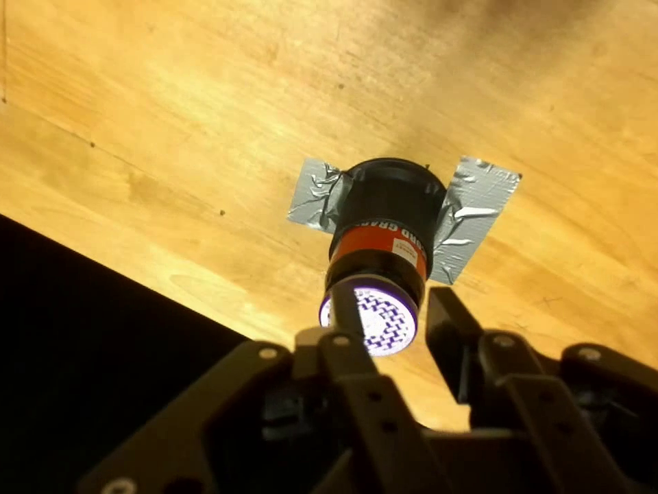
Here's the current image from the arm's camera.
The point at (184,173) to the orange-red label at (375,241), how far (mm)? It comes to 207 millimeters.
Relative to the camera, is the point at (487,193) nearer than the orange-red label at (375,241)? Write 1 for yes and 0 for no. 0
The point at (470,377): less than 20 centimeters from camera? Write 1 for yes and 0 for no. 1
